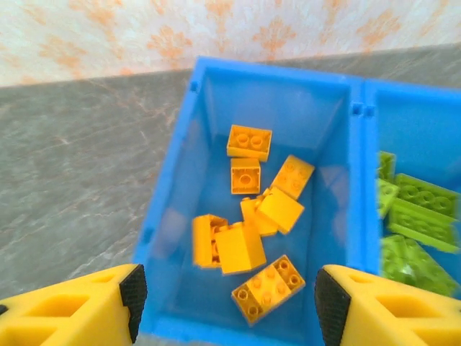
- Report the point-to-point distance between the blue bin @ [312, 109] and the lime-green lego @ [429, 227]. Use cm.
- Approx. 16.8 centimeters
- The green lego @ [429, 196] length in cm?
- Approx. 6.4 centimeters
